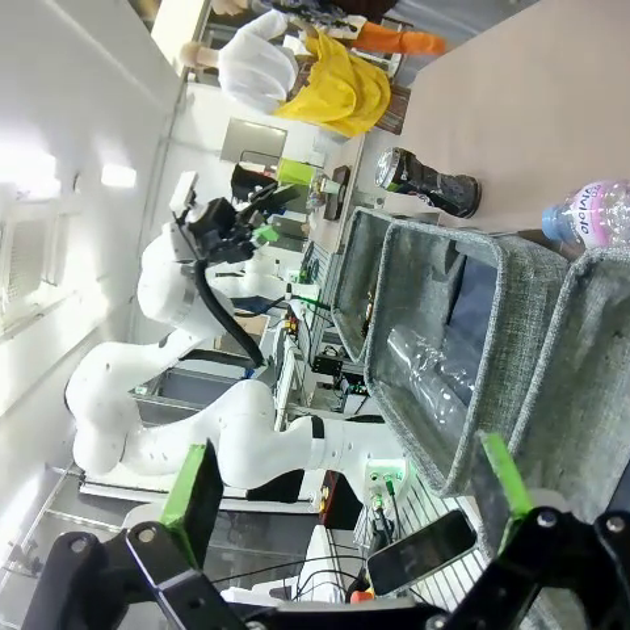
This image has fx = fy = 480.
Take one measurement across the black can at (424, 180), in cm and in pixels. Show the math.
Physical size ~ 13.9 cm
Opposite edges: (378, 163), (479, 201)
Size in pixels = sqrt((479 - 378)**2 + (201 - 163)**2) = 108 px
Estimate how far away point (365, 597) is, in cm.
82.3
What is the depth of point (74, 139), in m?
3.06
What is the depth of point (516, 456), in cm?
29.8
